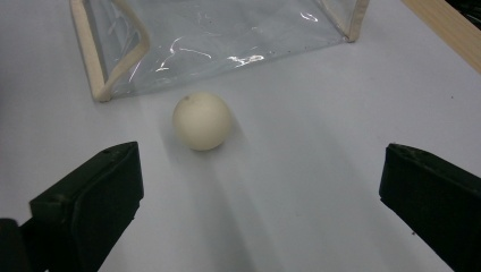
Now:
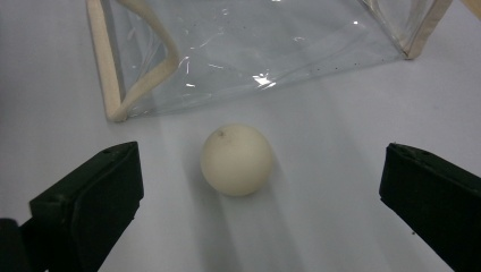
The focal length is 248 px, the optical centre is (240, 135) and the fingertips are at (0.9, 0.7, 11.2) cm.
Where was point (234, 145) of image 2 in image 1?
[196, 104]
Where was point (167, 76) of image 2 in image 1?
[141, 56]
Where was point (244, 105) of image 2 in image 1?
[211, 83]
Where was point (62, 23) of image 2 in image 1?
[50, 24]
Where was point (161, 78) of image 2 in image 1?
[137, 58]
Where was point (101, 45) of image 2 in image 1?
[85, 40]
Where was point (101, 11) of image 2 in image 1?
[84, 12]
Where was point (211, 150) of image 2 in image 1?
[179, 111]
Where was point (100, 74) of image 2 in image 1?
[85, 63]
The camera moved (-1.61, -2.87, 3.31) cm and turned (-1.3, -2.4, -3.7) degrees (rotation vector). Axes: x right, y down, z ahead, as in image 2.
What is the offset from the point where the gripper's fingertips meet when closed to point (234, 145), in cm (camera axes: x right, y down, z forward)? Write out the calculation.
Match in image 1: (196, 104)
Lens distortion: small
With the camera's turn undone = (196, 104) rotated by (1.3, 2.4, 3.7) degrees = (209, 96)
Shift in y = 96 − 145 = -49 px
Pixels from centre = 96 − 135 = -39 px
Depth = (focal length × move down − pixels from centre × move ahead) ÷ shift = (248 × (-2.87) − (-39) × 3.31) ÷ (-49) = (-711.76 − (-129.09)) ÷ (-49) = -582.67 ÷ (-49) = 11.9 cm
Right of the camera = (x − centre x) × depth ÷ focal length = (234 − 240) × 11.9 ÷ 248 = -0.3 cm
Down from the camera = (y − centre y) × depth ÷ focal length = (145 − 135) × 11.9 ÷ 248 = 0.5 cm
Offset = (right, down, depth) − fingertips = (-0.3, 0.5, 11.9) − (0.9, 0.7, 11.2) = (-1.2, -0.2, 0.7) cm
Between the fingers? maybe
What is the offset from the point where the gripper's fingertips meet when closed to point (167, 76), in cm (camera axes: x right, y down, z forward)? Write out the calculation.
Match in image 1: (141, 56)
Lens distortion: small
With the camera's turn undone = (141, 56) rotated by (1.3, 2.4, 3.7) degrees = (158, 45)
Shift in y = 45 − 76 = -31 px
Pixels from centre = 45 − 135 = -90 px
Depth = (focal length × move down − pixels from centre × move ahead) ÷ shift = (248 × (-2.87) − (-90) × 3.31) ÷ (-31) = (-711.76 − (-297.9)) ÷ (-31) = -413.86 ÷ (-31) = 13.4 cm
Right of the camera = (x − centre x) × depth ÷ focal length = (167 − 240) × 13.4 ÷ 248 = -3.9 cm
Down from the camera = (y − centre y) × depth ÷ focal length = (76 − 135) × 13.4 ÷ 248 = -3.2 cm
Offset = (right, down, depth) − fingertips = (-3.9, -3.2, 13.4) − (0.9, 0.7, 11.2) = (-4.8, -3.9, 2.2) cm
Between the fingers? no
